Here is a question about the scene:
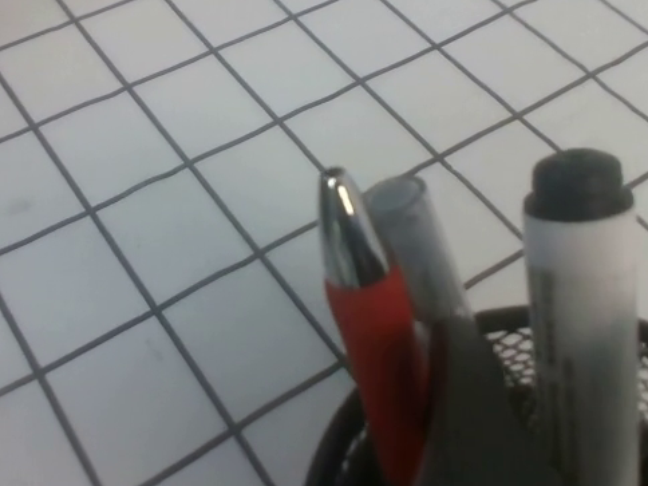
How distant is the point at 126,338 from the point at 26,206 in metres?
0.066

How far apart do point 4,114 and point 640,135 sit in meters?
0.242

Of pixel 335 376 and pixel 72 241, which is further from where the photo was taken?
pixel 72 241

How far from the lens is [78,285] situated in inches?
10.27

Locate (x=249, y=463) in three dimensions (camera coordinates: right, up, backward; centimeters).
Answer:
(-2.1, -6.2, -23.0)

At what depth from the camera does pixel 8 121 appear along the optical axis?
0.302 meters

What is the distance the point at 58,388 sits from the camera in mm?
239

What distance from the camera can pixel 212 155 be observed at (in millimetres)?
297

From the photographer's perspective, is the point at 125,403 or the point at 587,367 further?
the point at 125,403

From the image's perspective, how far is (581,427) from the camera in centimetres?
13.9

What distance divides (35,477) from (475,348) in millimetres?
165

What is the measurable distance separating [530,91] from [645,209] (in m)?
0.066

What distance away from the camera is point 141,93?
31.5cm

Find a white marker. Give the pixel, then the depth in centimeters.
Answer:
[577, 296], 12.9 centimeters

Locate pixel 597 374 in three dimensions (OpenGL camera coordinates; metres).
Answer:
(0.044, -0.021, -0.134)

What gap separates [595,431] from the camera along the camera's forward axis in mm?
138

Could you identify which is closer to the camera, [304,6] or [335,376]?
[335,376]

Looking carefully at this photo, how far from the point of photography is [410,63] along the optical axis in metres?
0.332
